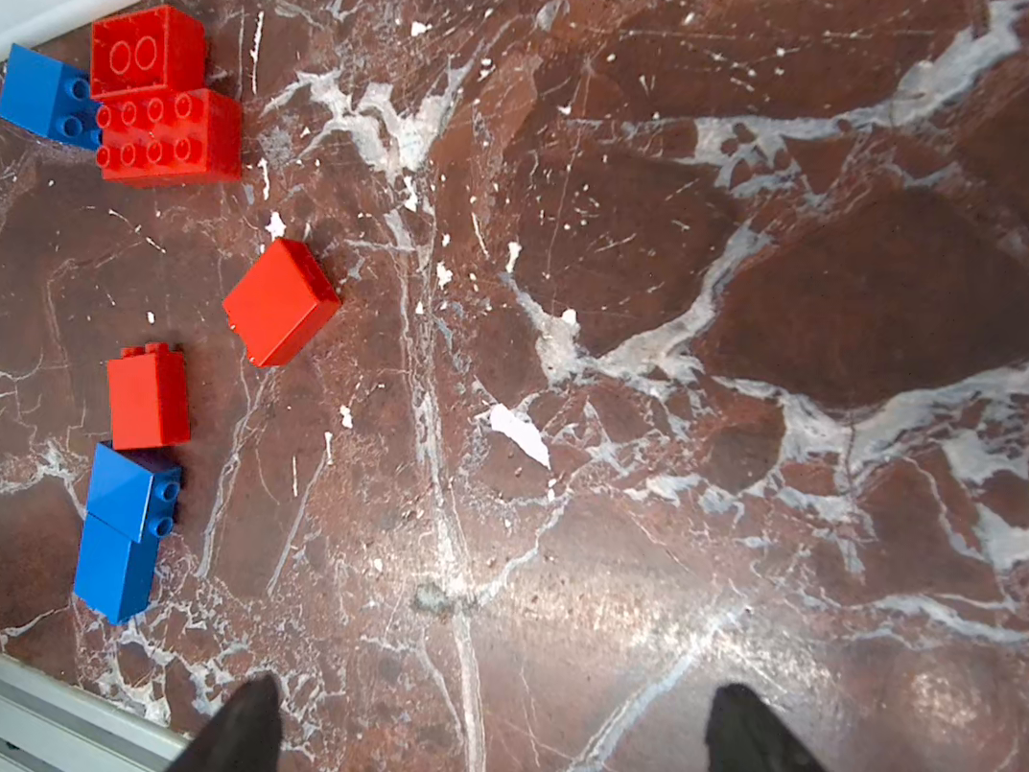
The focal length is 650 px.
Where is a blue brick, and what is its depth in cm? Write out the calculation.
Location: (44, 103)
Opposite edges: (39, 136), (68, 66)
Size in pixels = √((68 − 39)² + (136 − 66)²) = 76 px
Real size ≈ 3.2 cm
Distance = focal length × real size ÷ size in pixels = 650 × 3.2 ÷ 76 = 27.4 cm
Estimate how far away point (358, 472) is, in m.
0.257
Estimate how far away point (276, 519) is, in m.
0.274
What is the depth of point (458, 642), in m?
0.239
